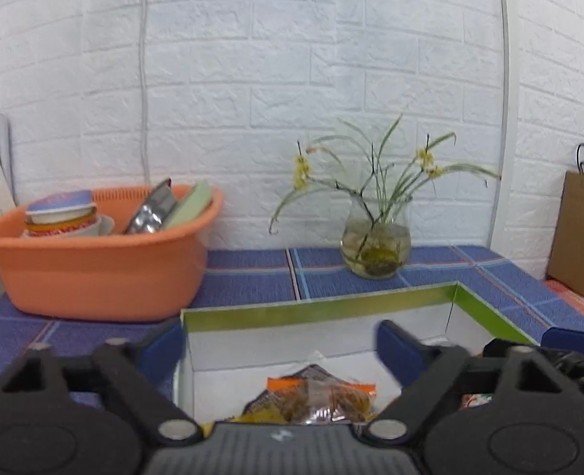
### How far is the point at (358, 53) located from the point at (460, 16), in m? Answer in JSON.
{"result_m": 0.221}

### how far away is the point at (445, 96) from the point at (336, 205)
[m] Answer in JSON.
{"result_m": 0.278}

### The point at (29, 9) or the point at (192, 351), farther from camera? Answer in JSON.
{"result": "point at (29, 9)"}

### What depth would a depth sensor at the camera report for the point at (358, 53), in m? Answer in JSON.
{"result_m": 0.521}

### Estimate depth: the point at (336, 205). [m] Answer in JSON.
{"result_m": 0.602}

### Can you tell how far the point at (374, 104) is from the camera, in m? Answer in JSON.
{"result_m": 0.552}

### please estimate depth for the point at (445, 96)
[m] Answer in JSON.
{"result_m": 0.555}

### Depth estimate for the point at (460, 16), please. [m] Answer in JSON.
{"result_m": 0.506}

